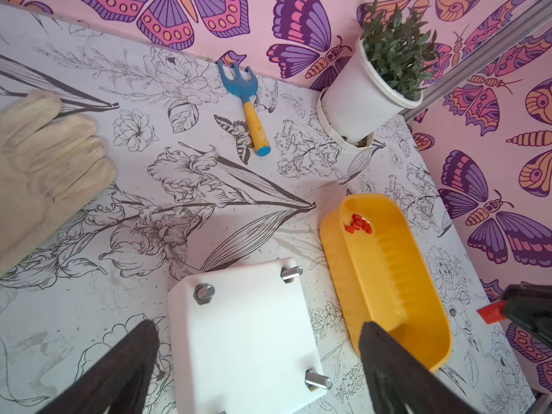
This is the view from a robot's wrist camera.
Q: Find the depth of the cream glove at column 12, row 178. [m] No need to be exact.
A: 0.22 m
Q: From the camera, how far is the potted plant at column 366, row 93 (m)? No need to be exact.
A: 0.44 m
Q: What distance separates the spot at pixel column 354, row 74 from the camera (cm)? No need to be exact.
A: 45 cm
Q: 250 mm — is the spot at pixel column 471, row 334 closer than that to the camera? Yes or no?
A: No
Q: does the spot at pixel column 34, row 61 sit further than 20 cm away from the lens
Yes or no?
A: Yes
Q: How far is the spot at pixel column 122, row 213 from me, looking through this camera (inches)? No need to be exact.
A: 10 in
